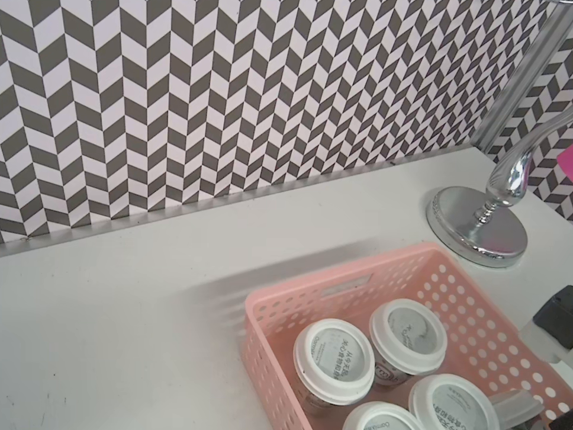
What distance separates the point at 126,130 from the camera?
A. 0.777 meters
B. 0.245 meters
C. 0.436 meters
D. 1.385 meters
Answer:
C
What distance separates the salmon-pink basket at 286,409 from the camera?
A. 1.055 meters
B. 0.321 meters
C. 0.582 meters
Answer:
B
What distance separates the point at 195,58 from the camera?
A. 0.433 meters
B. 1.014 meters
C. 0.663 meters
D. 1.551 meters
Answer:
A
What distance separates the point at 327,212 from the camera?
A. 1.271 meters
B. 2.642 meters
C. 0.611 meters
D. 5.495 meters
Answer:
C
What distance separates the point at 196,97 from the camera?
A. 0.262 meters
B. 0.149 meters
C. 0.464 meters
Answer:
C
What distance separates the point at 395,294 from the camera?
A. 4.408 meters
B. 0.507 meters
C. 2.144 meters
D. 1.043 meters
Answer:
B
